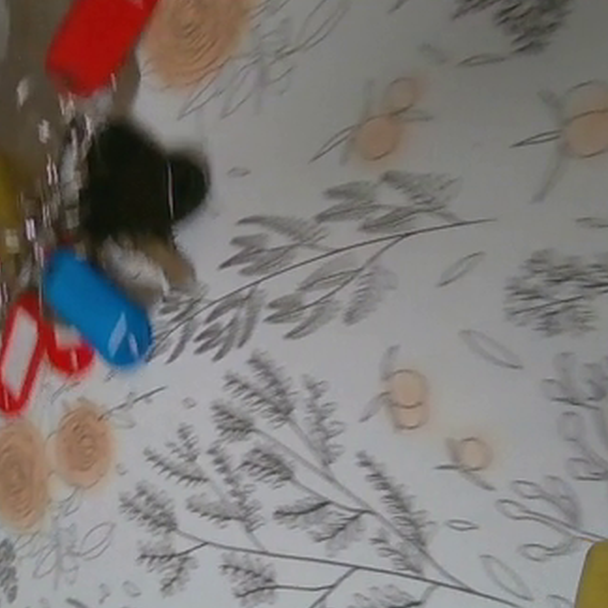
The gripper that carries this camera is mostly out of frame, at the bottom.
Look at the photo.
(1) Please estimate how far the red key @ [104, 17] lies ahead of the gripper tips along its pointing axis. (Unit: millimetres)
Solution: 172
(2) quick check: the red key @ [104, 17] left or right of the tool tip
Solution: left
